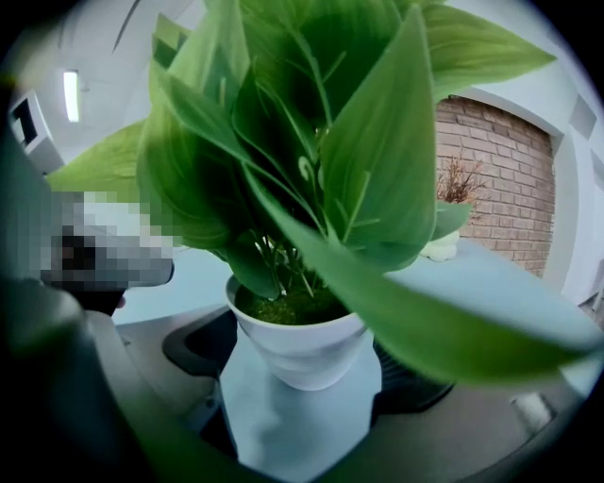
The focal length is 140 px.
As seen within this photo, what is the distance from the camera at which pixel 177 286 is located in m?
0.240

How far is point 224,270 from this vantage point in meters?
0.320

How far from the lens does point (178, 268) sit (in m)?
0.332

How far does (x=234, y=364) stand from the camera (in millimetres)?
103

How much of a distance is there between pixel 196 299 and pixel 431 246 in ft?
1.681

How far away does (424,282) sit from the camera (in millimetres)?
204

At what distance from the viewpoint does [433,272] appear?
9.06 inches

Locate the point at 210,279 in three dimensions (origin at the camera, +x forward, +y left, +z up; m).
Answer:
(0.274, 0.203, -0.089)

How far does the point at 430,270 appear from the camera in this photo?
23.8 cm

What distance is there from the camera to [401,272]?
0.822 feet

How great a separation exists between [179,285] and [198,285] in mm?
51

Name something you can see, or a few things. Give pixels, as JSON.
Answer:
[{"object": "small white pot", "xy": [300, 349]}]

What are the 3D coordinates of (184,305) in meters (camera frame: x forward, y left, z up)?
(0.184, 0.200, -0.111)
